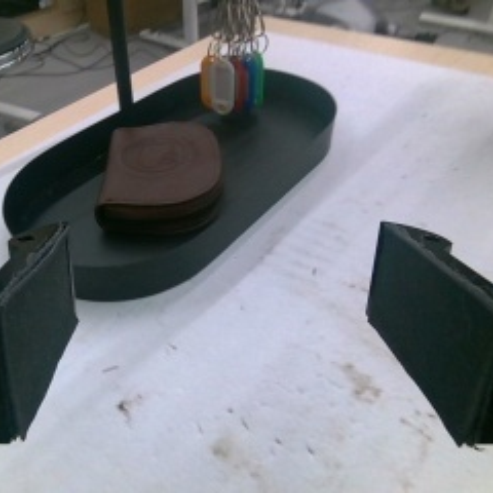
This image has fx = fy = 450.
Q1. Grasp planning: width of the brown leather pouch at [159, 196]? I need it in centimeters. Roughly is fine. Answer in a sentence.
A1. The width of the brown leather pouch at [159, 196] is 8 cm.

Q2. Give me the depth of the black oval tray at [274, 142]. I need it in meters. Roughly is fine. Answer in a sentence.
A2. Measured from the camera, the black oval tray at [274, 142] is 0.38 m away.

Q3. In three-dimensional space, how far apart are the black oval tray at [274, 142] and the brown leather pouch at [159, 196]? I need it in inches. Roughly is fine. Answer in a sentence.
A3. Going straight from the black oval tray at [274, 142] to the brown leather pouch at [159, 196] covers 6 in.

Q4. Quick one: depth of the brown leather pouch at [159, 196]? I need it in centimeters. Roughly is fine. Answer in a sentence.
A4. The distance between the lens and the brown leather pouch at [159, 196] is 29 cm.

